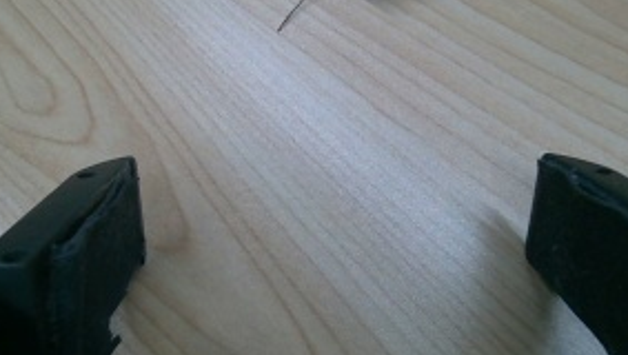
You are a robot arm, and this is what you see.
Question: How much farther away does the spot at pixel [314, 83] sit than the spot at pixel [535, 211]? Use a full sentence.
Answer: From the viewpoint, the spot at pixel [314, 83] is farther than the spot at pixel [535, 211] by approximately 3.5 cm.

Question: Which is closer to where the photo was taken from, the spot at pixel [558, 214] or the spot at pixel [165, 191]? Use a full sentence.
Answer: Weighing the spot at pixel [558, 214] against the spot at pixel [165, 191] for camera distance, the nearer is the spot at pixel [558, 214].

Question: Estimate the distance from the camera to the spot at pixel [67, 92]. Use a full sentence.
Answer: The distance from the camera to the spot at pixel [67, 92] is 11.9 cm.

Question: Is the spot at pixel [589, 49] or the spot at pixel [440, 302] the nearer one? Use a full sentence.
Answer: Measured from the camera, the closer of the spot at pixel [589, 49] and the spot at pixel [440, 302] is the spot at pixel [440, 302].

